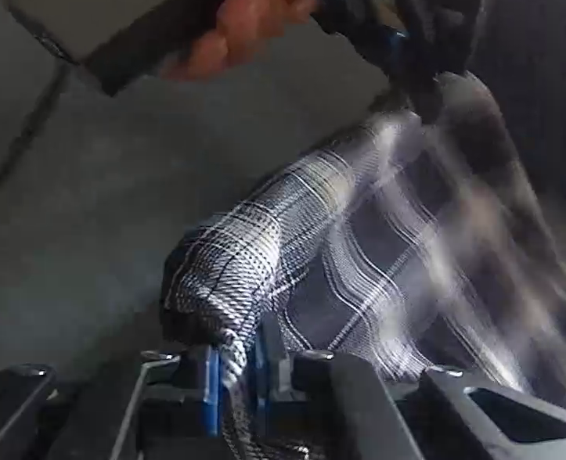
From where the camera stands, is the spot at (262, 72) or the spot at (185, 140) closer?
the spot at (185, 140)
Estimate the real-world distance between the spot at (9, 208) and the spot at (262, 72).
15.2 cm
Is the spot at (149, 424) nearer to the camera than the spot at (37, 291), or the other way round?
the spot at (149, 424)
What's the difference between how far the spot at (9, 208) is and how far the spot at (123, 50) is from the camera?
3.0 cm
